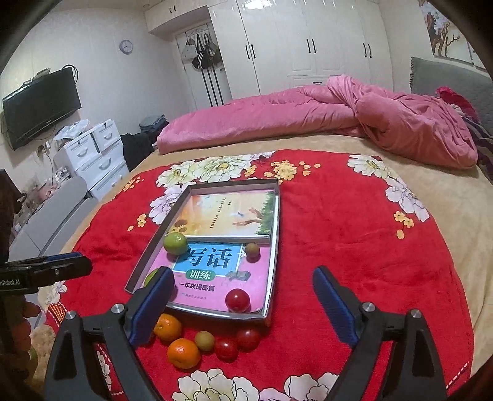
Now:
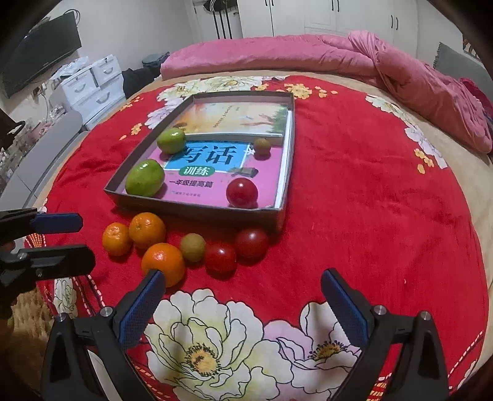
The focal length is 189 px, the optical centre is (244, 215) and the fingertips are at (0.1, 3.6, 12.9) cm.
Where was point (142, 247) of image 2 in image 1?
[165, 340]
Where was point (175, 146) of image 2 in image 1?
[179, 250]
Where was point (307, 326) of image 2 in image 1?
[290, 391]
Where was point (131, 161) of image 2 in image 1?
[143, 261]
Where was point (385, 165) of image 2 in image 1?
[364, 244]
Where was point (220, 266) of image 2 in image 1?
[225, 355]
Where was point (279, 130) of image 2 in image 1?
[267, 230]
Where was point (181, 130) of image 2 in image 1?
[182, 232]
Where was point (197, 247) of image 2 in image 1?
[208, 342]
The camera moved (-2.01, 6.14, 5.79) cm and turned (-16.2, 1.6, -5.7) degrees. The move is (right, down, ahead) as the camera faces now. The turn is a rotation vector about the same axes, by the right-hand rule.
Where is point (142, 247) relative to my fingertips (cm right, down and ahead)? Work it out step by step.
Same point in image 1: (165, 340)
Lens distortion: too large to triangulate
Depth ≈ 17.3 cm
Right of the camera ≈ -10.5 cm
Down from the camera ≈ 3.3 cm
Offset = (right, down, depth) − fingertips = (-10.5, 3.3, 17.3) − (0.1, 3.6, 12.9) = (-10.6, -0.3, 4.4) cm
Between the fingers? no
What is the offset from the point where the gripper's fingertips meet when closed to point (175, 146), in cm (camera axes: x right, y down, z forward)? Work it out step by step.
Same point in image 1: (179, 250)
Lens distortion: too large to triangulate
Depth ≈ 24.9 cm
Right of the camera ≈ -10.1 cm
Down from the camera ≈ -10.1 cm
Offset = (right, down, depth) − fingertips = (-10.1, -10.1, 24.9) − (0.1, 3.6, 12.9) = (-10.2, -13.7, 12.0) cm
Between the fingers? no
